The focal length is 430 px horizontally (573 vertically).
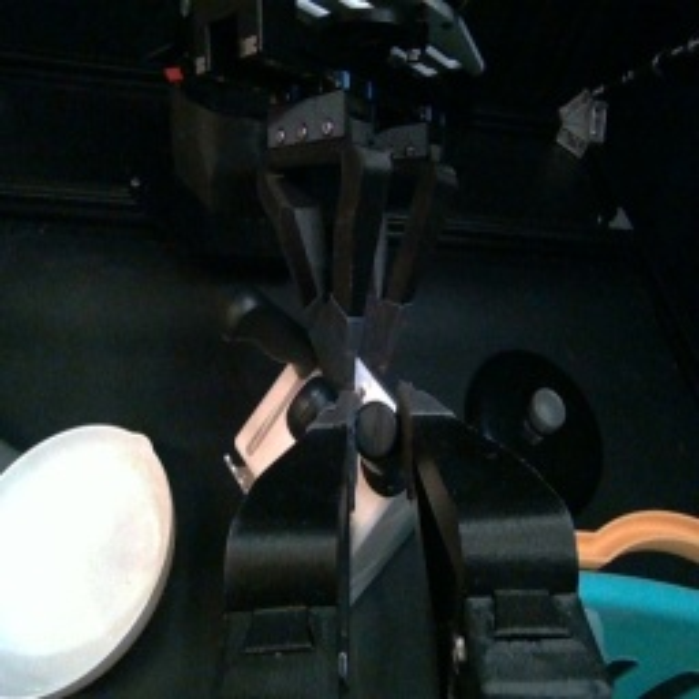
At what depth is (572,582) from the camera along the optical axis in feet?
0.24

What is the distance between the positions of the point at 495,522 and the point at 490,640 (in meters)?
0.01

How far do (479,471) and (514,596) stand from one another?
19 mm

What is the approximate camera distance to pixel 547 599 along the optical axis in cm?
7.2

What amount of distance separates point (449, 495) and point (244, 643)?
0.04 meters

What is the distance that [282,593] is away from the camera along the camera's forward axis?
7.2cm

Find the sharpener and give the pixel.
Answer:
[375, 430]

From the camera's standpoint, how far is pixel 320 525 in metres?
0.08

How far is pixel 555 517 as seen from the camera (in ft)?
0.24

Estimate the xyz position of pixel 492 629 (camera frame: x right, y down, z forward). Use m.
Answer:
(0.024, 0.034, 0.070)

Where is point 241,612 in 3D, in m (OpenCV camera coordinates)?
(-0.018, 0.033, 0.072)

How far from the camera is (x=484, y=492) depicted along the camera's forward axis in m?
0.08

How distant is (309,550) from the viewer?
0.240 feet

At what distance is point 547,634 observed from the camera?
0.225 feet

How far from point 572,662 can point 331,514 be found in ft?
0.14
